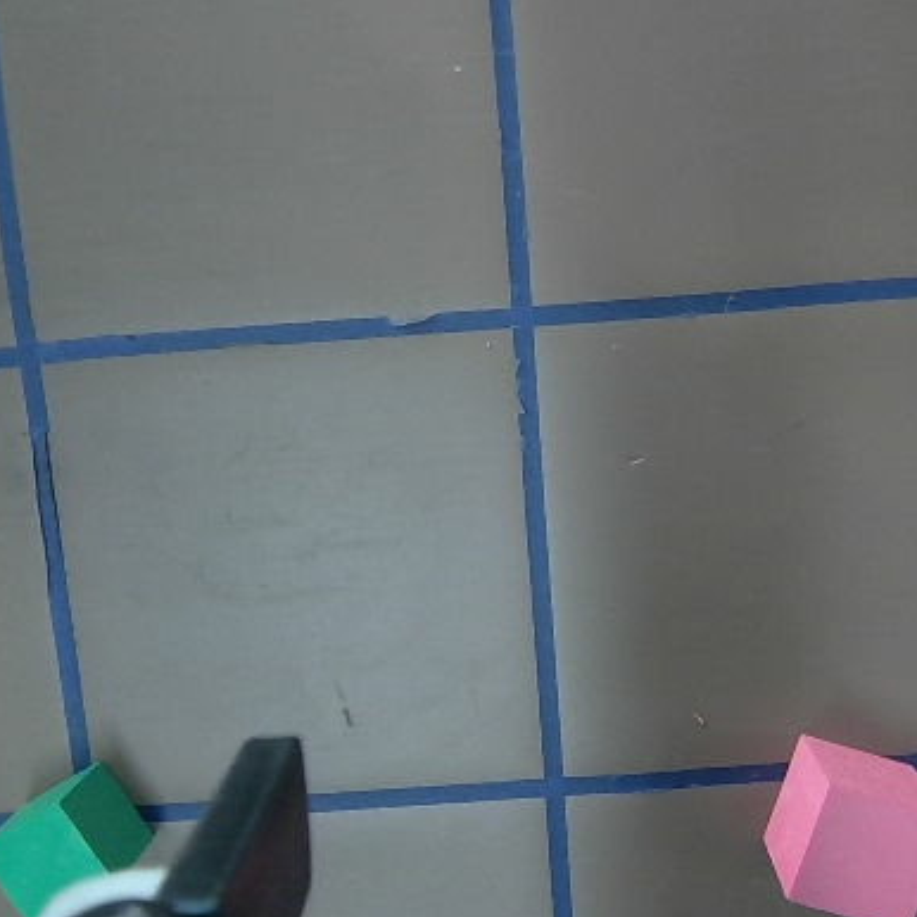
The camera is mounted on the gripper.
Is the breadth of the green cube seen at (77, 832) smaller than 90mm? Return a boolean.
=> true
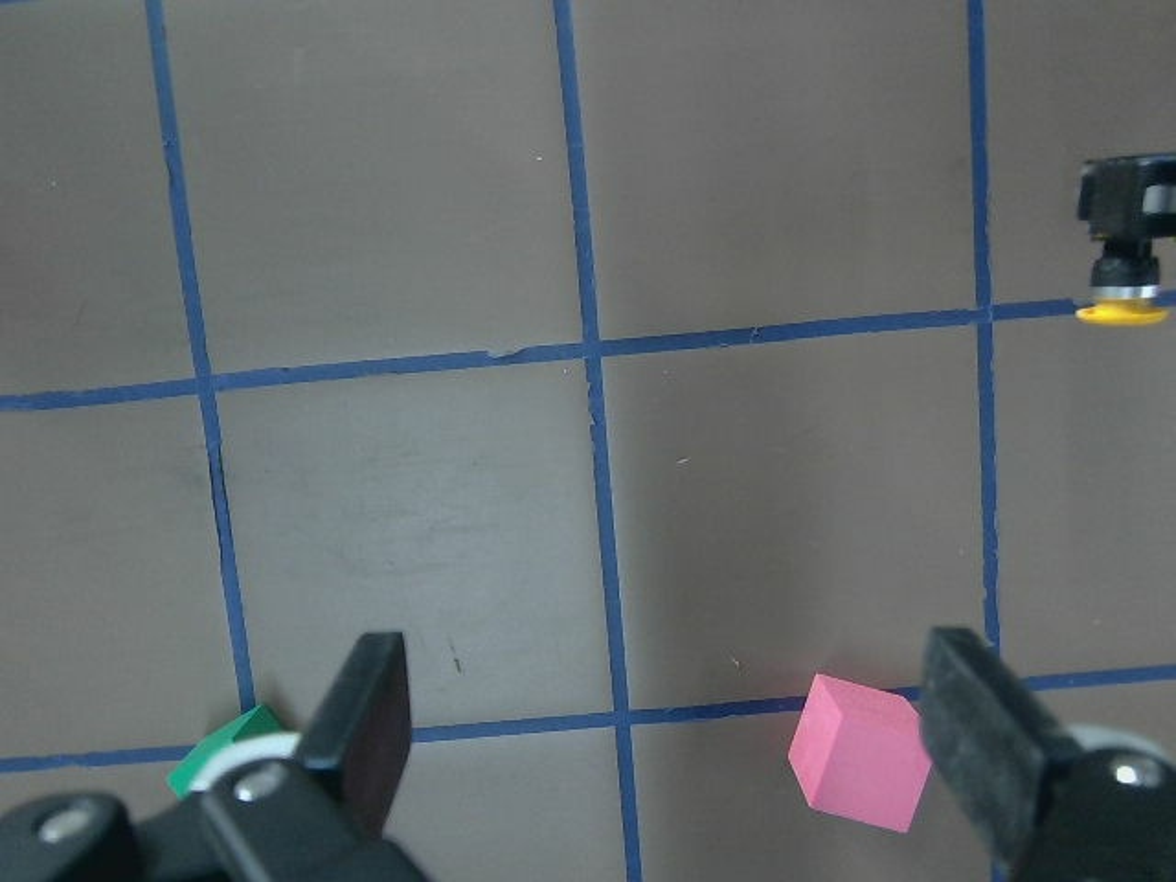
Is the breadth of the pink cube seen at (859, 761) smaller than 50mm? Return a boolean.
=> false
